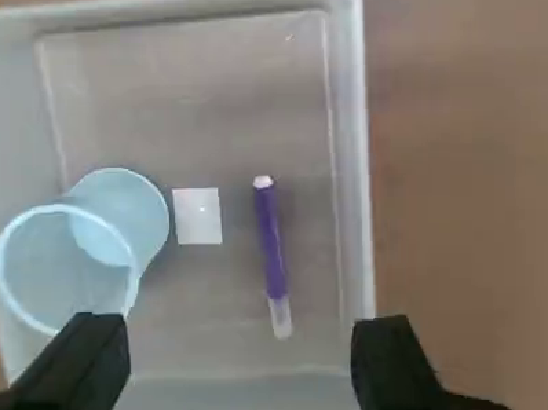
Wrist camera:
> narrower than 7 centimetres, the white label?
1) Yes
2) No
1
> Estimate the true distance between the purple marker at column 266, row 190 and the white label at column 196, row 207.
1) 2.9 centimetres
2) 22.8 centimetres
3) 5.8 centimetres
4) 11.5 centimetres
3
